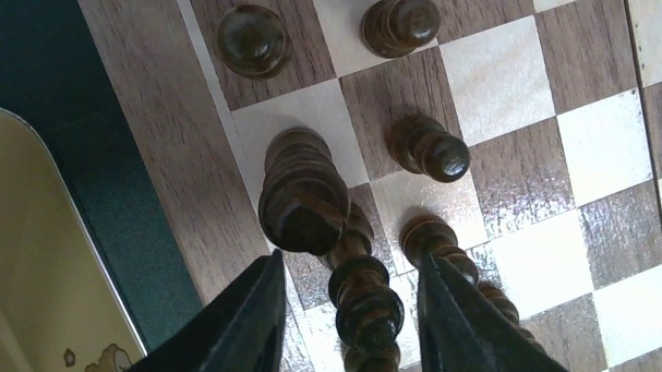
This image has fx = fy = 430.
the gold tin located at (44, 282) relative to gripper: left by 79 millimeters, down by 10 millimeters and forward by 7 millimeters
required lateral move for the board located at (121, 85): left
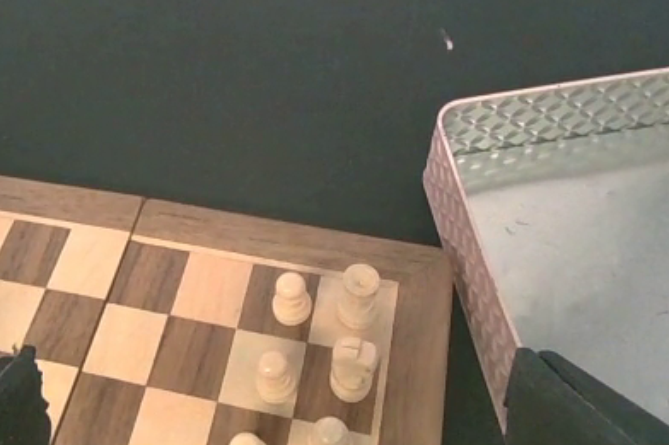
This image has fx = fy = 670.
required lateral move for the silver tin located at (639, 261): right
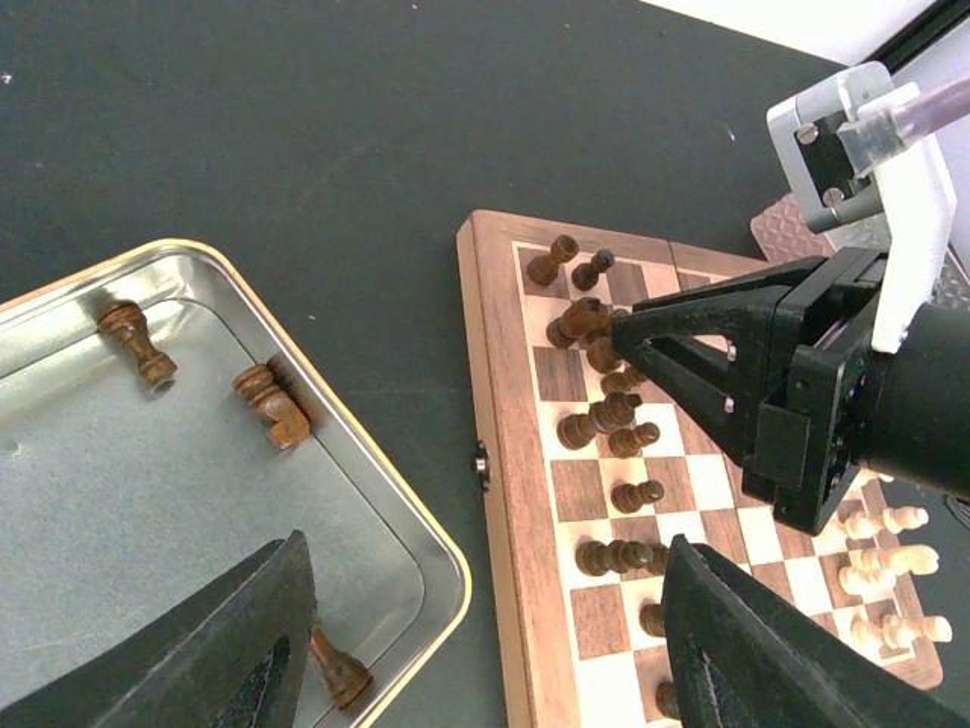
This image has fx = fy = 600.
required lateral move for the gold tin located at (379, 470): left
